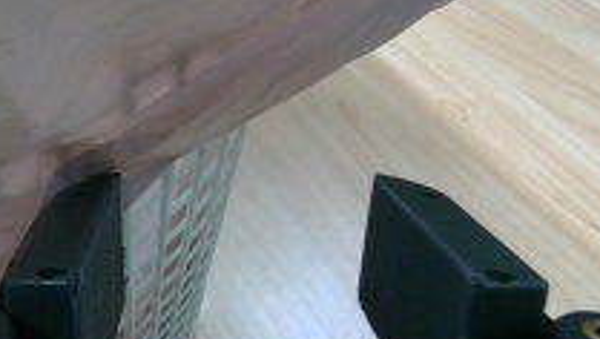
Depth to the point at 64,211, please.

3.4 inches.

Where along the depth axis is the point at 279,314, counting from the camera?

11.5 inches.

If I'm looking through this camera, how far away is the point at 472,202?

13.9 inches.

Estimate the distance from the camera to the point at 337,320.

11.6 inches.

